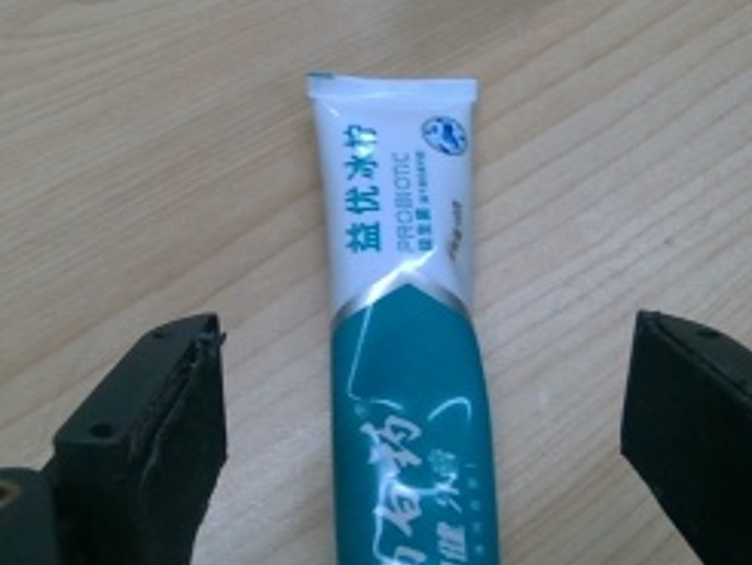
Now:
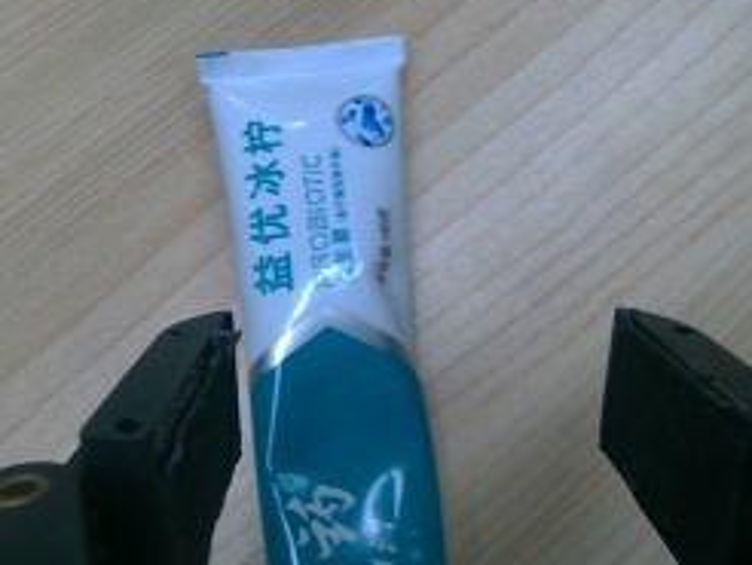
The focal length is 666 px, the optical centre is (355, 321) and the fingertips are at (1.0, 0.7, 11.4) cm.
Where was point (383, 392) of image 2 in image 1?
[448, 343]
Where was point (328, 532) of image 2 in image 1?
[397, 455]
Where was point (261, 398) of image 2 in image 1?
[345, 337]
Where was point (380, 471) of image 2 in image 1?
[444, 408]
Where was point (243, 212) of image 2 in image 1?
[340, 189]
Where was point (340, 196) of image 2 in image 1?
[423, 185]
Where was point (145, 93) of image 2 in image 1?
[252, 107]
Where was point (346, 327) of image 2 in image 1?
[423, 286]
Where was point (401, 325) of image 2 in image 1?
[466, 294]
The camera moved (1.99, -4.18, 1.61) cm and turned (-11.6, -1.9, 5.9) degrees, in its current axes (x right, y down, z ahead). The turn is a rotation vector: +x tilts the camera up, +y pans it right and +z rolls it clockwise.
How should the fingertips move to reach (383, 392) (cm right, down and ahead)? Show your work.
Match in image 1: (448, 343)
Lens distortion: small
With the camera's turn undone = (448, 343) rotated by (11.6, 1.9, -5.9) degrees = (467, 196)
Disparity in y = 196 − 392 = -196 px
Pixels from centre = 196 − 321 = -125 px
Depth = (focal length × move down − pixels from centre × move ahead) / disparity = (666 × (-4.18) − (-125) × 1.61) / (-196) = (-2783.88 − (-201.25)) / (-196) = -2582.63 / (-196) = 13.2 cm
Right of the camera = (x − centre x) × depth / focal length = (383 − 355) × 13.2 / 666 = 0.6 cm
Down from the camera = (y − centre y) × depth / focal length = (392 − 321) × 13.2 / 666 = 1.4 cm
From the fingertips = (right, down, depth) − fingertips = (0.6, 1.4, 13.2) − (1.0, 0.7, 11.4) = (-0.4, 0.7, 1.8) cm
Between the fingers? no
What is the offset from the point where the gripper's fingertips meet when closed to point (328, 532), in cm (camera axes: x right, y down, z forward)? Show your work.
Match in image 1: (397, 455)
Lens distortion: small
With the camera's turn undone = (397, 455) rotated by (11.6, 1.9, -5.9) degrees = (425, 313)
Disparity in y = 313 − 532 = -219 px
Pixels from centre = 313 − 321 = -8 px
Depth = (focal length × move down − pixels from centre × move ahead) / disparity = (666 × (-4.18) − (-8) × 1.61) / (-219) = (-2783.88 − (-12.88)) / (-219) = -2771 / (-219) = 12.7 cm
Right of the camera = (x − centre x) × depth / focal length = (328 − 355) × 12.7 / 666 = -0.5 cm
Down from the camera = (y − centre y) × depth / focal length = (532 − 321) × 12.7 / 666 = 4.0 cm
From the fingertips = (right, down, depth) − fingertips = (-0.5, 4.0, 12.7) − (1.0, 0.7, 11.4) = (-1.5, 3.3, 1.3) cm
Between the fingers? no
